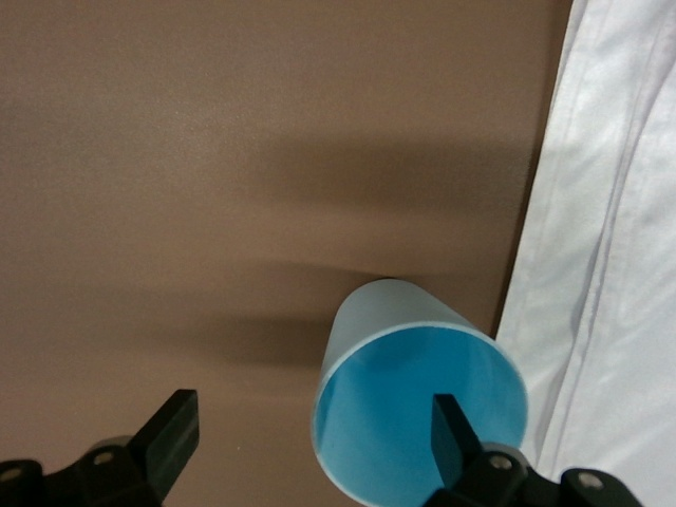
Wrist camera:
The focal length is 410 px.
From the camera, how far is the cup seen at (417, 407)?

approx. 19.8 cm

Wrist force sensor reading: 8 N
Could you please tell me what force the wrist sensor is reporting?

8 N

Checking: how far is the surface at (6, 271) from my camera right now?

approx. 20.4 cm

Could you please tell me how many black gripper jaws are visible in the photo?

Two

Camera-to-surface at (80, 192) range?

approx. 19.7 cm

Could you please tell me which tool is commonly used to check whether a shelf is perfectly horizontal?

A spirit level

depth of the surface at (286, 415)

approx. 23.1 cm

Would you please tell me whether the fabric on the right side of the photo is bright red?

No, it isn't

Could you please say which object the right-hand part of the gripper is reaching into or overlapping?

A light blue cup

